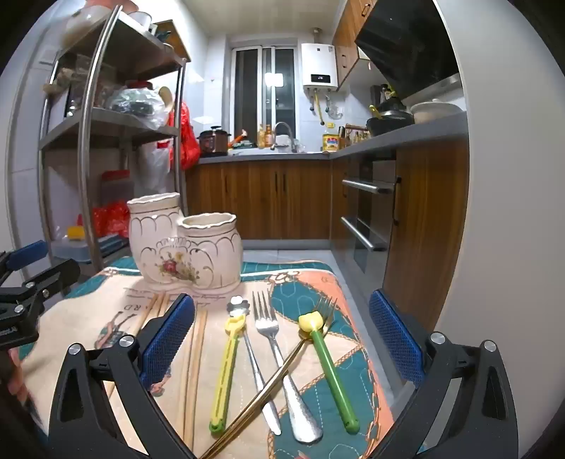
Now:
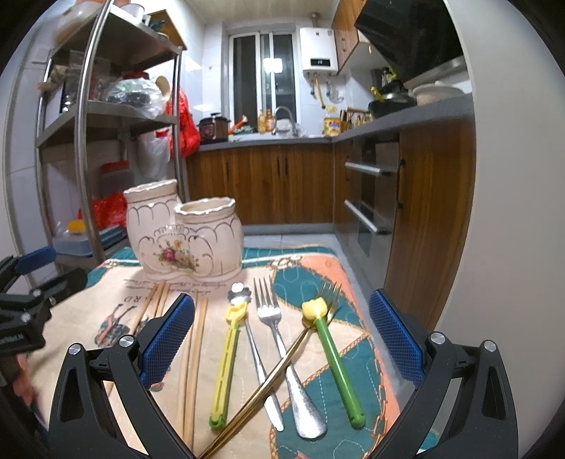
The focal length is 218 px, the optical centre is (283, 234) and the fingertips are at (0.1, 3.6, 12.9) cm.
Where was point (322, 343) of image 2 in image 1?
[318, 354]
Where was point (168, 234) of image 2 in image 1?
[170, 246]
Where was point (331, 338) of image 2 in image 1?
[326, 349]
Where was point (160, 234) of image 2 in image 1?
[162, 246]
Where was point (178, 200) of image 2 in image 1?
[180, 213]
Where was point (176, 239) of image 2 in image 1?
[178, 252]
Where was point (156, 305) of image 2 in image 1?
[157, 314]
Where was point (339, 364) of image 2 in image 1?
[334, 373]
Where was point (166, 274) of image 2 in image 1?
[167, 285]
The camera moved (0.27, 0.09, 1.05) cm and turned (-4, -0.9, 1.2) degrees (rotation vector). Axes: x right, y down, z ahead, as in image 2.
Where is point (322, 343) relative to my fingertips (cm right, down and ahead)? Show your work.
Same point in image 1: (318, 354)
Lens distortion: too large to triangulate
Estimated depth ≈ 16.8 cm
Right of the camera ≈ 3.3 cm
Down from the camera ≈ 9.4 cm
From the fingertips = (right, down, depth) - fingertips = (3.3, 9.4, 16.8) - (0.1, 3.6, 12.9) = (3.2, 5.8, 3.9) cm
Would the fingertips close on that exact spot? no
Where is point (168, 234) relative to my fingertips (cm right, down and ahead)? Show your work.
Same point in image 1: (170, 246)
Lens distortion: too large to triangulate
Estimated depth ≈ 25.1 cm
Right of the camera ≈ -14.7 cm
Down from the camera ≈ 0.0 cm
From the fingertips = (right, down, depth) - fingertips = (-14.7, 0.0, 25.1) - (0.1, 3.6, 12.9) = (-14.8, -3.6, 12.2) cm
Would the fingertips close on that exact spot? no
